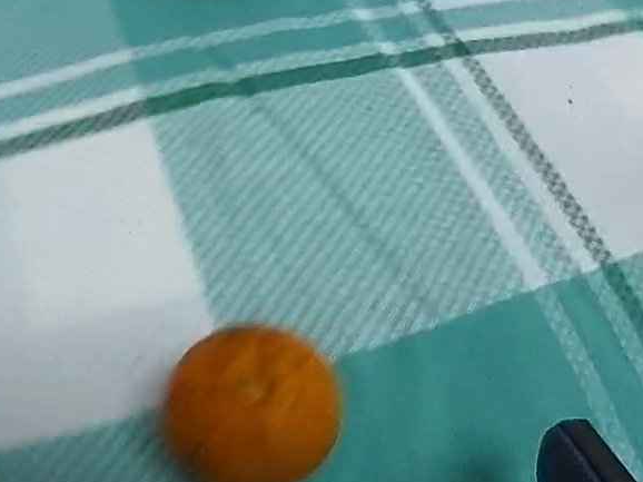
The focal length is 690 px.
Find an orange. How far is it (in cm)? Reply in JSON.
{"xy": [253, 412], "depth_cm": 11.2}
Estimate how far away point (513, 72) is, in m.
0.19
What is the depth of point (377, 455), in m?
0.13
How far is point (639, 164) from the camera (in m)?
0.17
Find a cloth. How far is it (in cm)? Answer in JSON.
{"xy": [72, 206], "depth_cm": 16.2}
